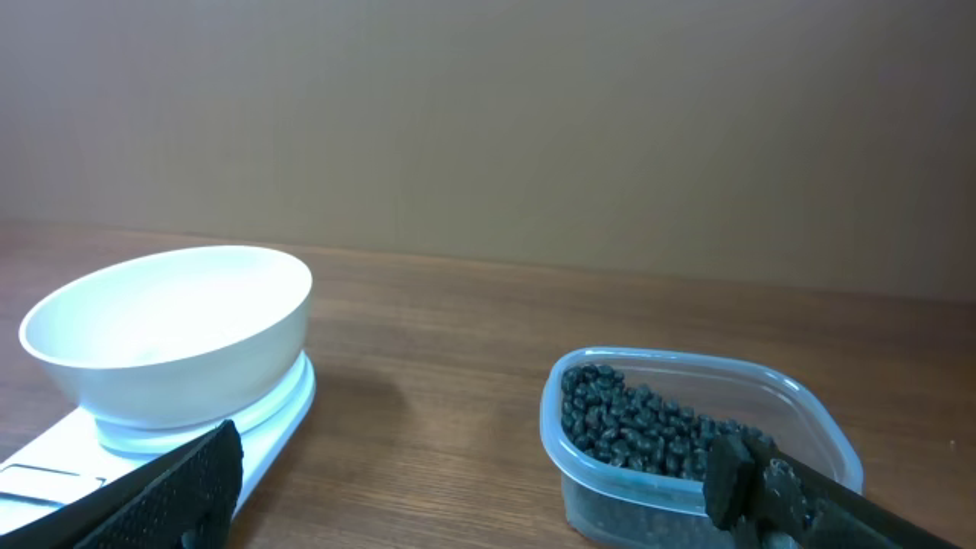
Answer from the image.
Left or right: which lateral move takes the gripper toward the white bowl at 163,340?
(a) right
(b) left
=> (b)
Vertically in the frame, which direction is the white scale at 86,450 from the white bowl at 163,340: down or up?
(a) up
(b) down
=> (b)
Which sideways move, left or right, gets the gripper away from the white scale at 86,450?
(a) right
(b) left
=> (a)
